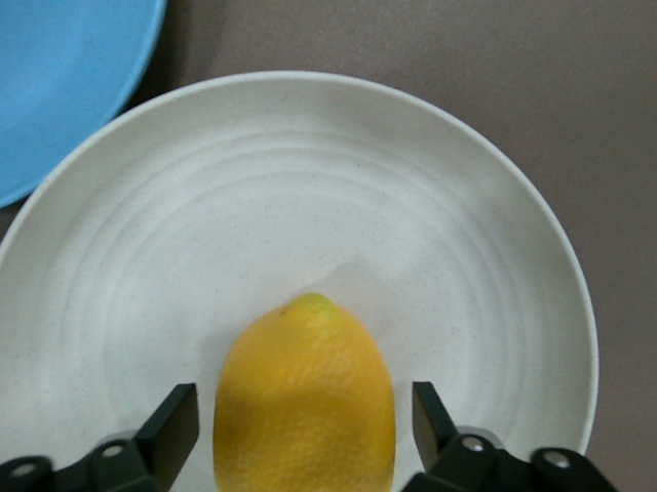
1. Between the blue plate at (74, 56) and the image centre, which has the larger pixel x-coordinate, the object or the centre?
The centre.
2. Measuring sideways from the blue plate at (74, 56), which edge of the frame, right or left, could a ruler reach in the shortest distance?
Left.
